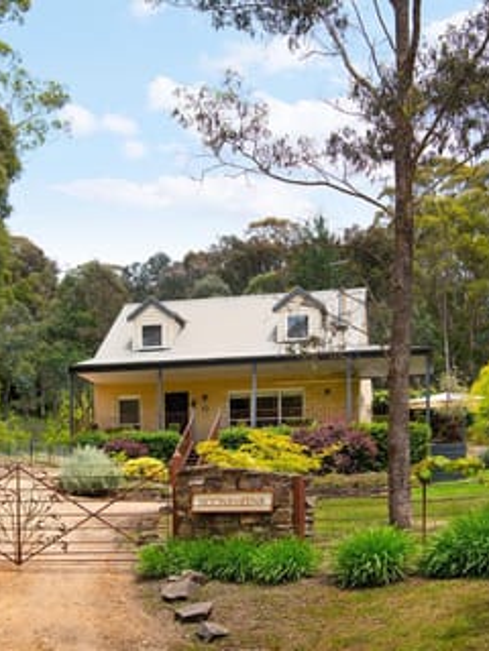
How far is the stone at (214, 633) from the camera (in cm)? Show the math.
Edges: (196, 629), (229, 635)
Actual size ≈ 32.9 cm
Size in pixels = √((229 - 196)² + (635 - 629)²) = 34 px
Focal length ≈ 880 px
Depth = focal length × actual size / size in pixels = 880 × 32.9 / 34 = 851.5 cm
